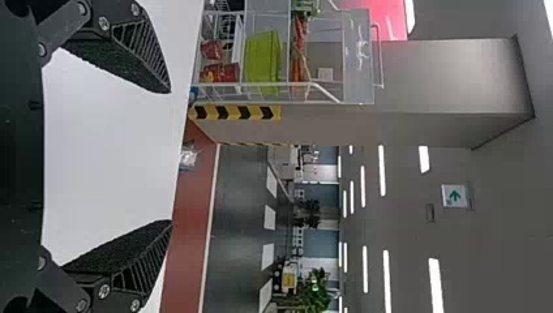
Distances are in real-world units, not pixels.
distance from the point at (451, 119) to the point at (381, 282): 17.2ft
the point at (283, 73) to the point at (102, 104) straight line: 5.2ft
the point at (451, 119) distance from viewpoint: 7.4ft
